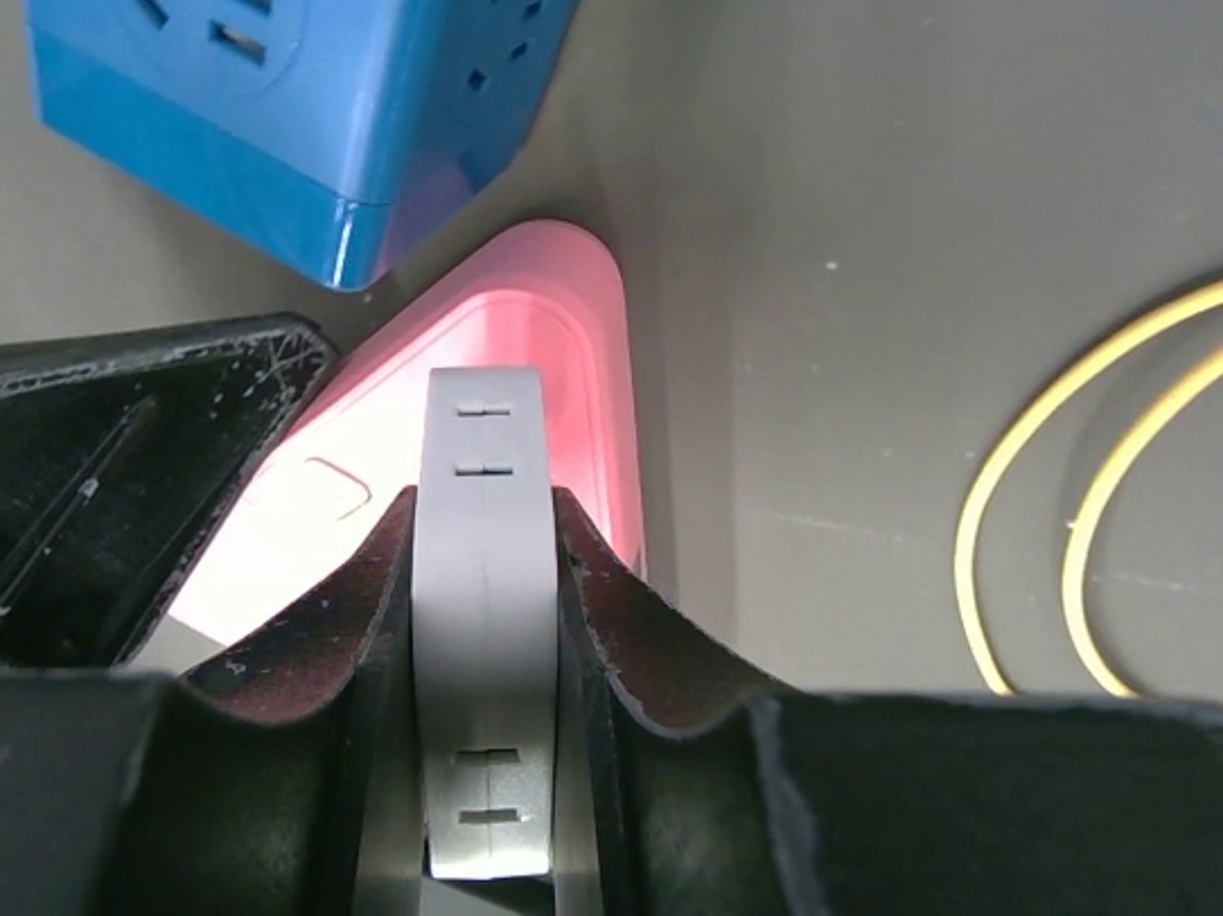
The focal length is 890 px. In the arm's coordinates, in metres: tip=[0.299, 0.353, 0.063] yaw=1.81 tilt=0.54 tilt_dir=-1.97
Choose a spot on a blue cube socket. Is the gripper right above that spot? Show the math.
Blue cube socket: pixel (301, 30)
Spot straight below the gripper: (593, 369)
Gap right in the image ≈ -0.017 m
Gap up in the image ≈ 0.076 m
Image right, in the arm's axes = (cos(yaw), sin(yaw)) = (cos(1.81), sin(1.81)) = (-0.237, 0.972)
Image up, in the arm's axes = (-sin(yaw), cos(yaw)) = (-0.972, -0.237)
Move = gap right × image right + gap up × image up = -0.017 × (-0.237, 0.972) + 0.076 × (-0.972, -0.237) = (-0.070, -0.035) m
Target = tip + move = (0.299, 0.353) + (-0.070, -0.035) = (0.229, 0.318) m
Distance to move = √((-0.070)² + (-0.035)²) = 0.078 m
Lined up (within 0.02 m)? 0.078 ≥ 0.02, so no
